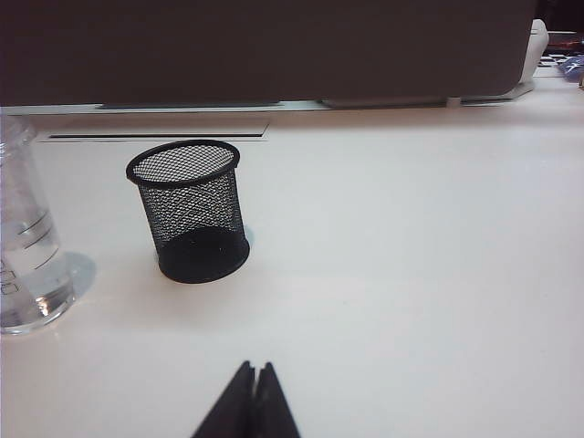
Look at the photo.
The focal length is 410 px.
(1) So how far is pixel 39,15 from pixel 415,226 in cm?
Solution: 74.3 centimetres
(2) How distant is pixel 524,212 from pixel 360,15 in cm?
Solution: 42.4 centimetres
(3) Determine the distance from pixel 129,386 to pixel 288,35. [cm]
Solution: 60.9 centimetres
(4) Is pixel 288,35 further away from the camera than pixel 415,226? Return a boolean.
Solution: true
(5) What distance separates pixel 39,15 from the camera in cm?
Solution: 72.6 centimetres
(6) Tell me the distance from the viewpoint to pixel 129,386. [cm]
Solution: 27.3 centimetres
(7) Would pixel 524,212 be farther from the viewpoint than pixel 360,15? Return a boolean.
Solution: false
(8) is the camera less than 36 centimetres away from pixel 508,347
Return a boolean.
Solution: true
